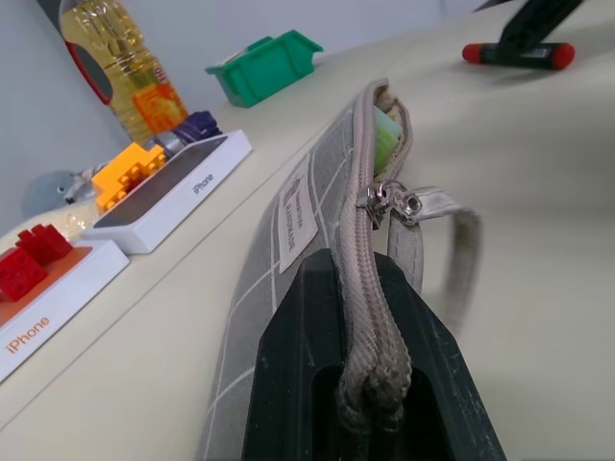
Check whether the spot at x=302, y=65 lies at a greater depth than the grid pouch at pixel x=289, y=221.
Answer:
Yes.
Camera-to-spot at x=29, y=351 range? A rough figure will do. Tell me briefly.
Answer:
About 26 centimetres from the camera.
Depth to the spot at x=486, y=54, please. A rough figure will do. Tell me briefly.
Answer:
I'd estimate 34 centimetres.
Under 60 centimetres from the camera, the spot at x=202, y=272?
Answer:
Yes.
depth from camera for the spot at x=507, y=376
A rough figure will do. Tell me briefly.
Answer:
It's roughly 12 centimetres from the lens.
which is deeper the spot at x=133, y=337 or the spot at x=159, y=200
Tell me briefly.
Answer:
I think the spot at x=159, y=200.
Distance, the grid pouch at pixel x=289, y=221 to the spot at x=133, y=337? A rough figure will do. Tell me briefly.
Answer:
About 14 centimetres.
